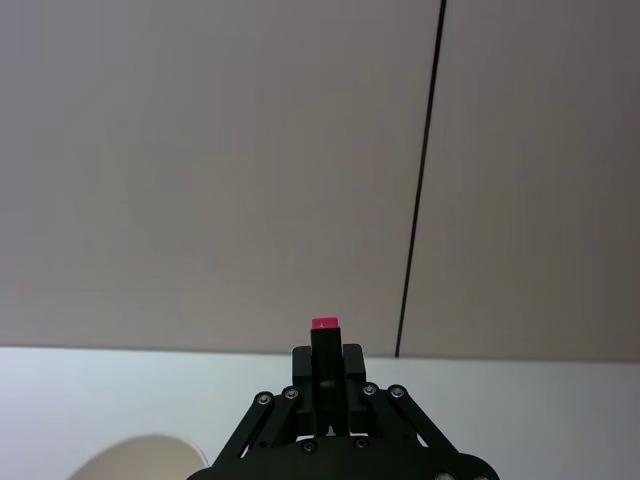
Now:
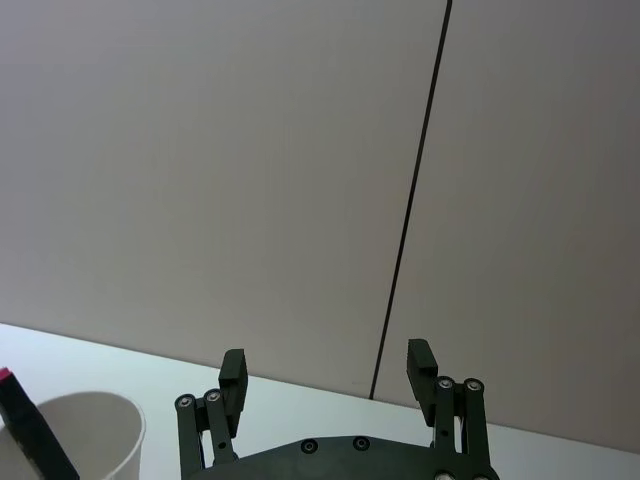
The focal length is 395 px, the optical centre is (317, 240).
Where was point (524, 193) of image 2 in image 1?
[545, 82]
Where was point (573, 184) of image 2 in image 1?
[604, 62]
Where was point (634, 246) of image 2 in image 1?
out of view
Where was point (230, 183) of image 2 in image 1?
[191, 123]
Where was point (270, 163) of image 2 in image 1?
[236, 90]
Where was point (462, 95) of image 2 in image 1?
out of view
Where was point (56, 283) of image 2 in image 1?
[16, 269]
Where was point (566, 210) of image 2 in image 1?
[593, 95]
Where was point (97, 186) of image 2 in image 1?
[26, 152]
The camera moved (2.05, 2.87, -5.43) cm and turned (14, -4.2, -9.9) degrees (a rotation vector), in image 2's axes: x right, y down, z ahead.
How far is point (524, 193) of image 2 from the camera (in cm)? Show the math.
In image 1: (545, 82)
Lens distortion: small
Corrected for the turn = (545, 82) rotated by (-14, 4.2, 9.9) degrees = (587, 223)
Shift in x = 587 - 524 = 63 px
Pixels from centre = 587 - 317 = 270 px
Depth = (focal length * move right - pixels from centre * move ahead) / shift = (395 * 2.05 - 270 * (-5.43)) / 63 = (809.75 - (-1466.1)) / 63 = 2275.85 / 63 = 36.1 cm
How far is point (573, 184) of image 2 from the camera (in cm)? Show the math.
In image 1: (604, 62)
Lens distortion: small
Corrected for the turn = (604, 62) rotated by (-14, 4.2, 9.9) degrees = (649, 214)
Shift in x = 649 - 573 = 76 px
Pixels from centre = 649 - 317 = 332 px
Depth = (focal length * move right - pixels from centre * move ahead) / shift = (395 * 2.05 - 332 * (-5.43)) / 76 = (809.75 - (-1802.76)) / 76 = 2612.51 / 76 = 34.4 cm
